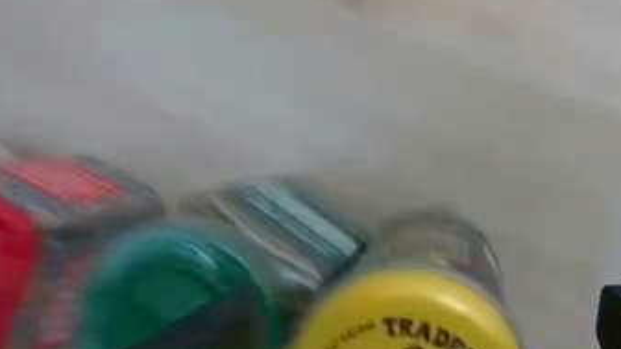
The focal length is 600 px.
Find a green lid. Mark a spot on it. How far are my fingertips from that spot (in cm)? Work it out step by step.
Where the fingertips would meet: pixel (437, 309), depth ≈ 10.9 cm
Green lid: pixel (180, 263), depth ≈ 13.2 cm
Ahead = object depth − fingertip depth = 13.2 − 10.9 = 2.3 cm
Right of the fingertips ≈ -5.4 cm
Down from the fingertips ≈ -0.6 cm
Distance = √(ahead² + right² + down²) = √(2.3² + (-5.4)² + (-0.6)²) = 5.9 cm
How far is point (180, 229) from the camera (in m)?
0.137
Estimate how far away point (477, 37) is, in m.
0.357
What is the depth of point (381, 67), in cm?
21.9
